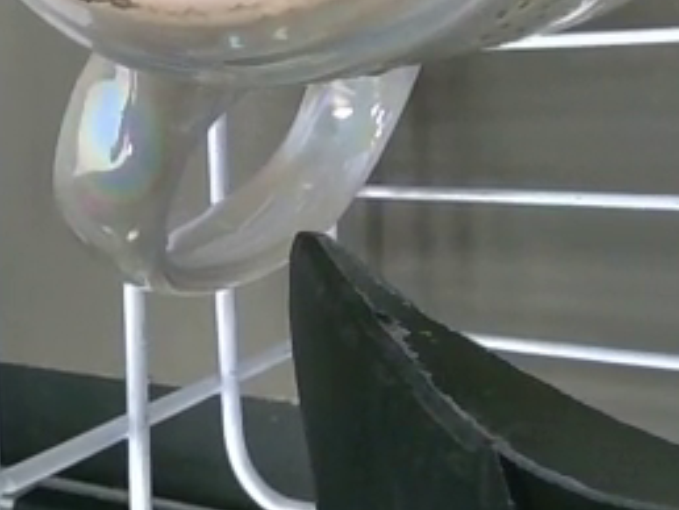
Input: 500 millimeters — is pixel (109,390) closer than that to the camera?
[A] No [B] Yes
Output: [B]
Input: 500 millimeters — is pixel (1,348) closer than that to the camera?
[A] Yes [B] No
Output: [A]
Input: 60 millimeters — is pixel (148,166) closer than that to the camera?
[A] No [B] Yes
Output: [A]
